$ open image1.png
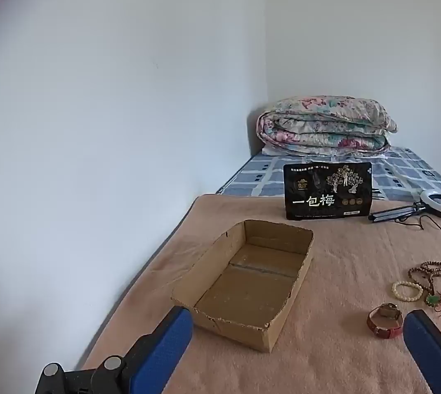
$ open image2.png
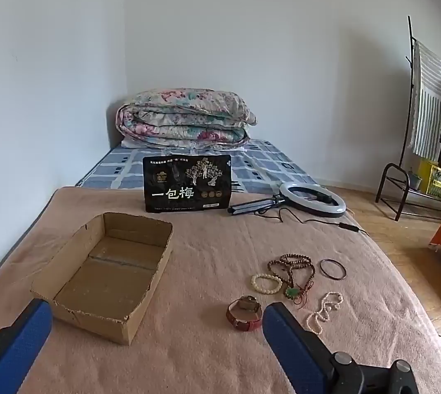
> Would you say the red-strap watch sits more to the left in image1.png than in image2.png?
no
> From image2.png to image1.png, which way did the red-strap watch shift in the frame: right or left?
right
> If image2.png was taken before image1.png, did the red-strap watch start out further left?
yes
